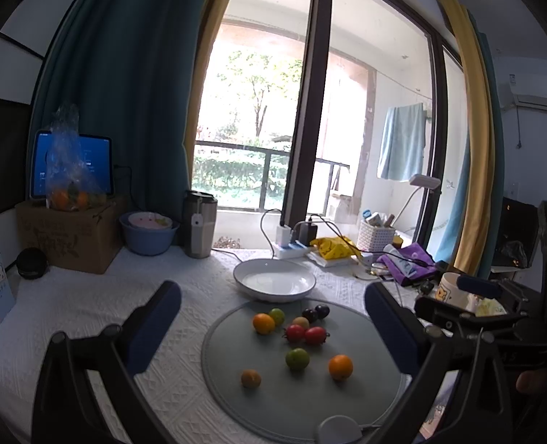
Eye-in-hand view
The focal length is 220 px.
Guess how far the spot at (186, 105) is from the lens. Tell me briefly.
Looks like 44 centimetres.
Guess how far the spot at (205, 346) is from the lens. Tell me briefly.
Looks like 27 centimetres.
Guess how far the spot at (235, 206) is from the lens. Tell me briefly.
Looks like 218 centimetres.
